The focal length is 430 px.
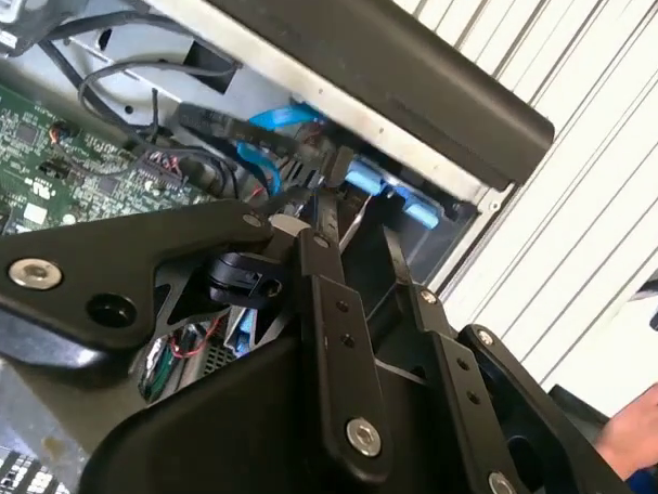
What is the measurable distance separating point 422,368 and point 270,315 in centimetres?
4.2

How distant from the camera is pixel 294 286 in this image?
0.103m

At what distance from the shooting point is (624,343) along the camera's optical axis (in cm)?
54.4

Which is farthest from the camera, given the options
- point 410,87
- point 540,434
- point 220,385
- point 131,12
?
point 131,12

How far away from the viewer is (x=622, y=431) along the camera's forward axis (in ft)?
1.795

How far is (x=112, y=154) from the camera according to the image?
0.310 m

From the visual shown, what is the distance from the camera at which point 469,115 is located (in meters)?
0.173

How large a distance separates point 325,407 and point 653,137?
406 millimetres

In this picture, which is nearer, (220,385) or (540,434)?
(220,385)

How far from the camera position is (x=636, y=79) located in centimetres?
32.7

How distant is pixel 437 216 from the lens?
0.642 feet

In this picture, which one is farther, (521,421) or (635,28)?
(635,28)

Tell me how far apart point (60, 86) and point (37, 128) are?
0.034 metres

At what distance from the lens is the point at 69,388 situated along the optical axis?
0.066m

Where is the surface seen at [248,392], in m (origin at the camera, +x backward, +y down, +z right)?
(-0.073, 0.025, -0.014)

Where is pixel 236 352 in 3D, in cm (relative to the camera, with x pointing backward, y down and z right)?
(-21.9, 5.4, -4.7)

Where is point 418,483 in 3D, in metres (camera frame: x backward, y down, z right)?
(-0.071, 0.040, 0.015)

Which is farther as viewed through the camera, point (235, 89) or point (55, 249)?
point (235, 89)

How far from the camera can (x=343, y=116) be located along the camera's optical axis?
0.167m

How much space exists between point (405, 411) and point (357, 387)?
0.054 feet

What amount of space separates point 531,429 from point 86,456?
0.088 m

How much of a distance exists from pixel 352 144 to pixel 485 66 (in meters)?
0.189

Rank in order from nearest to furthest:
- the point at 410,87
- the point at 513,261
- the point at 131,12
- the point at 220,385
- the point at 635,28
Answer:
the point at 220,385
the point at 410,87
the point at 131,12
the point at 635,28
the point at 513,261
